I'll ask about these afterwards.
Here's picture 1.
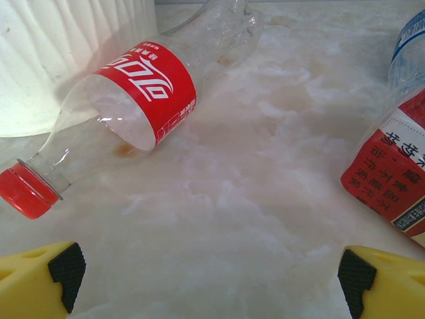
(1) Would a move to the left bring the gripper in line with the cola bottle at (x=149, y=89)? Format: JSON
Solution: {"estimate": true}
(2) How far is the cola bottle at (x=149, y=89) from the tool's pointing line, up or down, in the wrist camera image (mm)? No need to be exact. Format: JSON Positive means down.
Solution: {"down_mm": -41}
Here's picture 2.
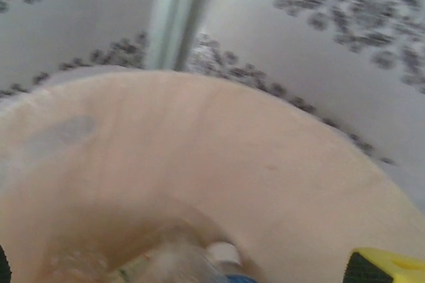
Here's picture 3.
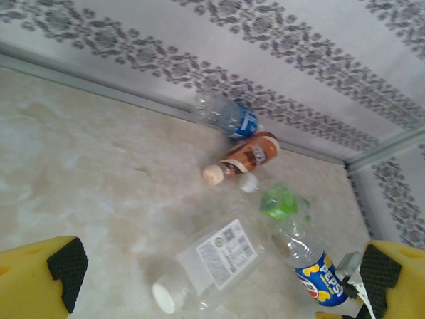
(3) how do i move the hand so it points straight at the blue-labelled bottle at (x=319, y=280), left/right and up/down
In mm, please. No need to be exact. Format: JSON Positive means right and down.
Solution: {"right_mm": 137, "down_mm": 265}
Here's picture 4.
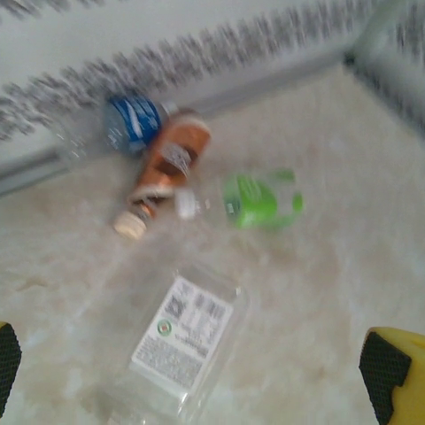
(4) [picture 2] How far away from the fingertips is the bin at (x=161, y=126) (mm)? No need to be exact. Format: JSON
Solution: {"estimate_mm": 153}
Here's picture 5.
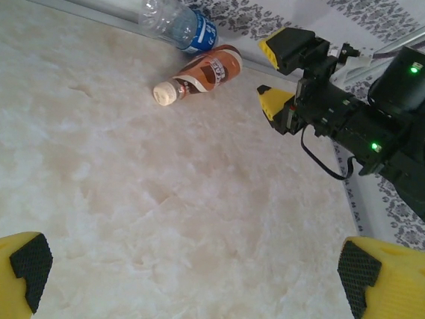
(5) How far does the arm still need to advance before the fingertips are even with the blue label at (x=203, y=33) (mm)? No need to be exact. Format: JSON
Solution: {"estimate_mm": 421}
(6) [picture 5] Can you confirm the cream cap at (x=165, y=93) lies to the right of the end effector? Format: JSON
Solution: {"estimate": false}
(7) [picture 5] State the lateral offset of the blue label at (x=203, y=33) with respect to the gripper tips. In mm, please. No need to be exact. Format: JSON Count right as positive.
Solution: {"right_mm": 15}
